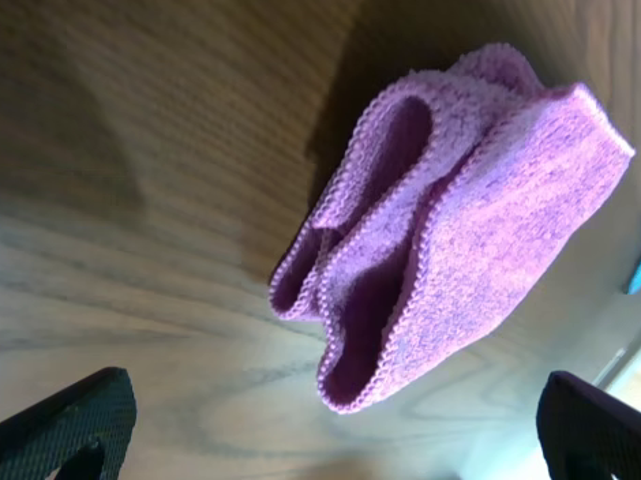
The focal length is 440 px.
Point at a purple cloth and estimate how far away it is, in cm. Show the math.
Position in the image: (484, 164)
Opposite edges: (327, 343), (542, 87)
Span in pixels = √((542 - 327)² + (343 - 87)²) = 334 px
Real span ≈ 9.5 cm
Depth = focal length · real span / span in pixels = 440 · 9.5 / 334 = 12.5 cm
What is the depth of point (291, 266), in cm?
15.6
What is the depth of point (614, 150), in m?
0.158
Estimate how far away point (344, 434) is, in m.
0.281
